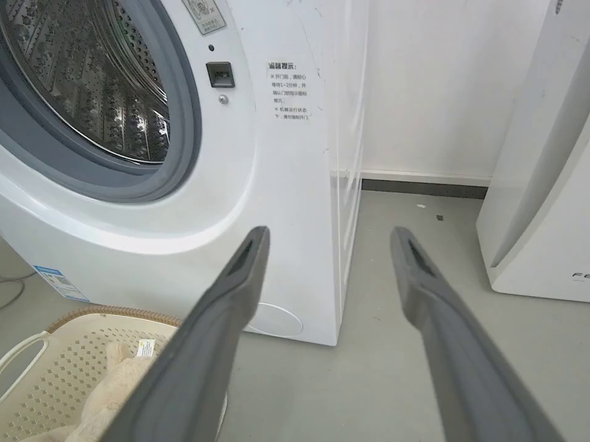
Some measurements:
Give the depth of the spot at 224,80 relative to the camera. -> 0.281 m
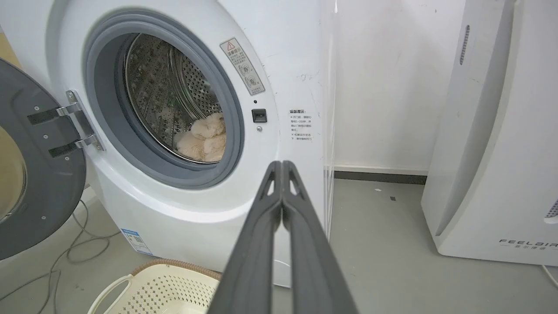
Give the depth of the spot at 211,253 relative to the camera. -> 0.557 m
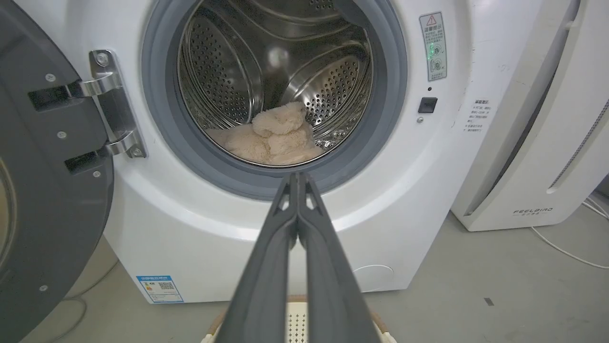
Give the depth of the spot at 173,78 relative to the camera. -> 0.313 m
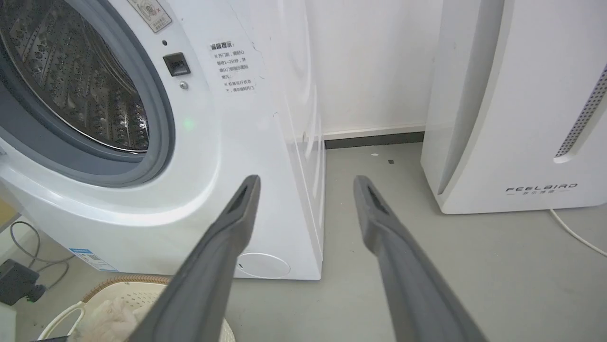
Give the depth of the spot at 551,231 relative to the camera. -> 0.501 m
